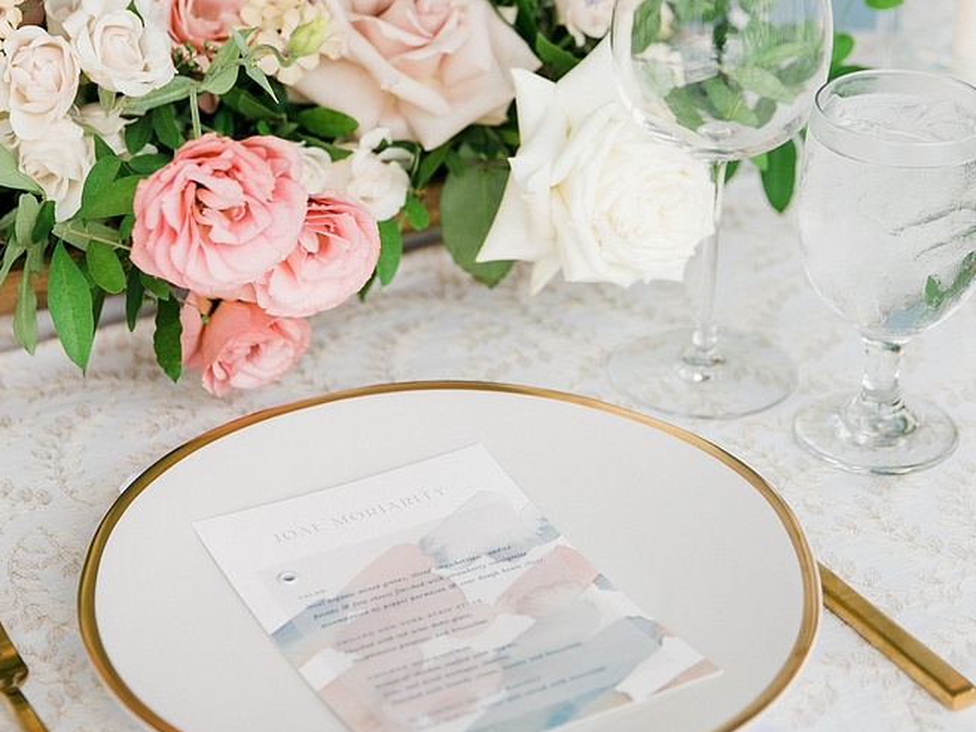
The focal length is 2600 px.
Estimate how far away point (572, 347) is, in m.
1.138
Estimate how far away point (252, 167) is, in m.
0.998
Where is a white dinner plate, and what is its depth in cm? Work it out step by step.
Position in the image: (569, 473)
Edge pixels: (81, 607), (816, 572)
Apparent span = sqrt((816 - 81)^2 + (607 - 572)^2) = 736 px
True span ≈ 26.7 cm
Distance from the camera = focal length * true span / apparent span = 2600 * 26.7 / 736 = 94.3 cm
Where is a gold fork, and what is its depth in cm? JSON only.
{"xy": [5, 676], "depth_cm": 92.3}
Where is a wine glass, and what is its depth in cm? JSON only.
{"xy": [719, 76], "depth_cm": 103.4}
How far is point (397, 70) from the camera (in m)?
1.115
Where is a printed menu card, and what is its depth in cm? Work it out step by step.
Position in the image: (442, 609)
Edge pixels: (200, 537), (714, 671)
Apparent span = sqrt((714 - 200)^2 + (671 - 537)^2) = 531 px
True span ≈ 19.0 cm
Distance from the camera = focal length * true span / apparent span = 2600 * 19.0 / 531 = 93.0 cm
